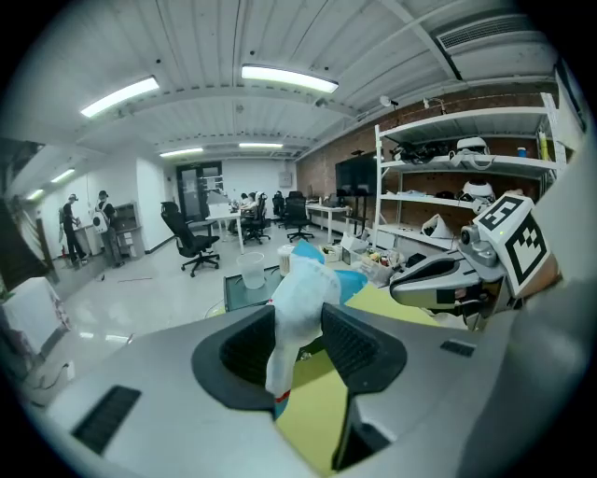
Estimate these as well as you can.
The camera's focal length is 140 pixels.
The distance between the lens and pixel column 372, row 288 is 0.42 metres.
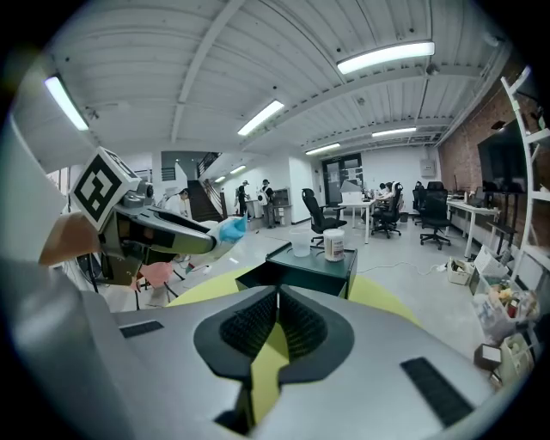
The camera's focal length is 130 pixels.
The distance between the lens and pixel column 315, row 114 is 2.66 metres.
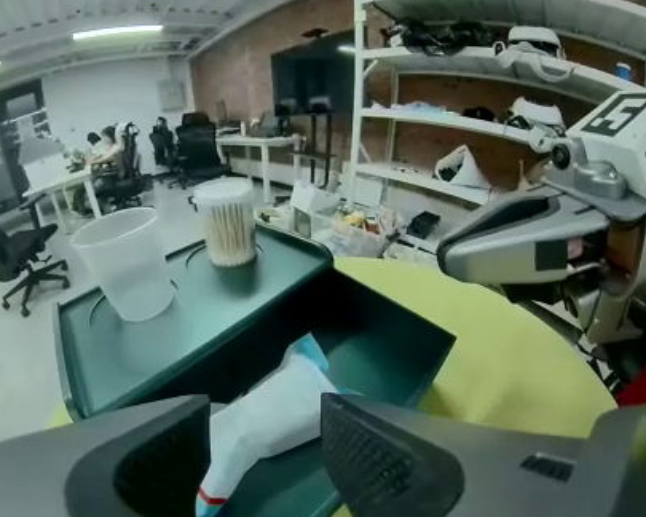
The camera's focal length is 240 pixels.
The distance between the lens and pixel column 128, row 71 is 3.47 metres.
